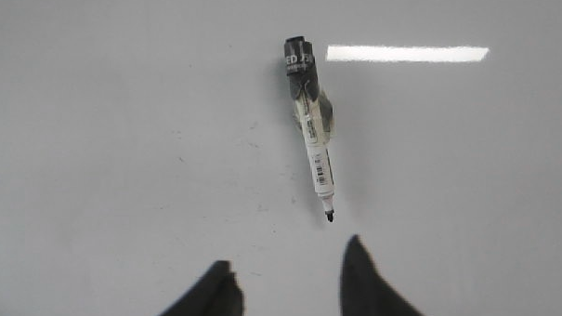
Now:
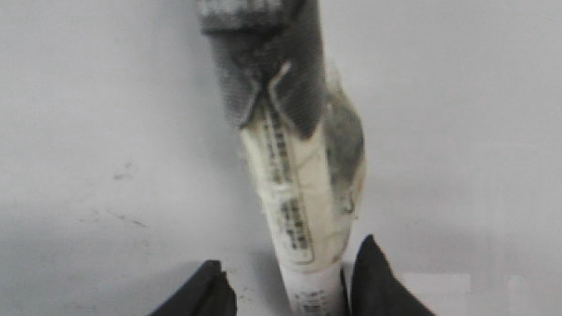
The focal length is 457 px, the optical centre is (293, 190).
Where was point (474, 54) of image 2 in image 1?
[364, 82]
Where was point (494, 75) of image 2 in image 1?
[372, 88]
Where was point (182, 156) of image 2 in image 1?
[273, 119]
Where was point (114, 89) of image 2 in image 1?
[253, 97]
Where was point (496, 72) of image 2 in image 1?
[372, 87]
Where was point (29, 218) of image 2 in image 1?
[219, 145]
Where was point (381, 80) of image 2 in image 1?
[336, 91]
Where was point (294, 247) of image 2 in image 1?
[311, 137]
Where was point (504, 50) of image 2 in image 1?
[373, 80]
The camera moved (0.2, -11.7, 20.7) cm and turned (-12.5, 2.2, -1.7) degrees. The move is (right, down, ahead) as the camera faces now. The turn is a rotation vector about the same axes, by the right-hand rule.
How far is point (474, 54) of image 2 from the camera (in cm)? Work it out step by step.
Match in image 1: (364, 82)
Lens distortion: small
With the camera's turn undone = (364, 82) rotated by (12.5, -2.2, 1.7) degrees = (356, -28)
Shift in x = 356 − 474 = -118 px
Pixels from centre = 356 − 293 = 63 px
Depth = (focal length × move right − pixels from centre × move ahead) ÷ shift = (457 × 0.2 − 63 × 20.7) ÷ (-118) = (91.4 − 1304.1) ÷ (-118) = -1212.7 ÷ (-118) = 10.3 cm
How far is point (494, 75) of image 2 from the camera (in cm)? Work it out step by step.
Match in image 1: (372, 88)
Lens distortion: small
With the camera's turn undone = (372, 88) rotated by (12.5, -2.2, 1.7) degrees = (364, -20)
Shift in x = 364 − 494 = -130 px
Pixels from centre = 364 − 293 = 71 px
Depth = (focal length × move right − pixels from centre × move ahead) ÷ shift = (457 × 0.2 − 71 × 20.7) ÷ (-130) = (91.4 − 1469.7) ÷ (-130) = -1378.3 ÷ (-130) = 10.6 cm
